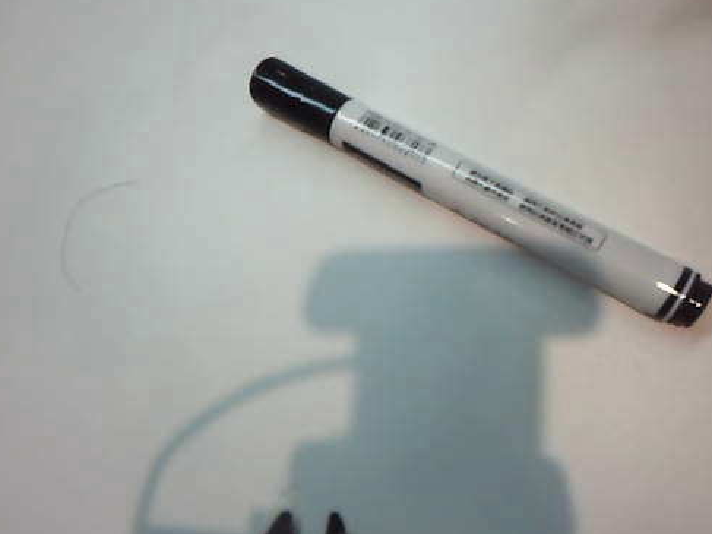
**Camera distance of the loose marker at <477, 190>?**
I'd say 180 millimeters.

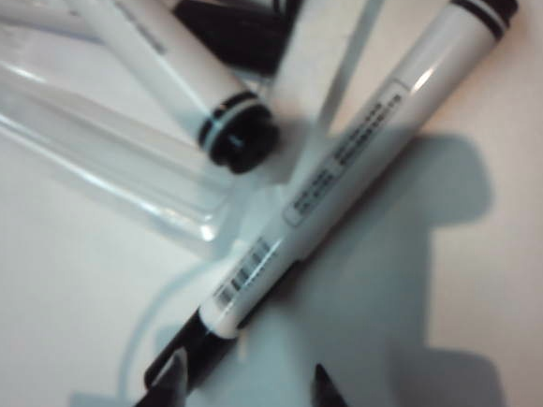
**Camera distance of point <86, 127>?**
I'd say 143 millimeters.

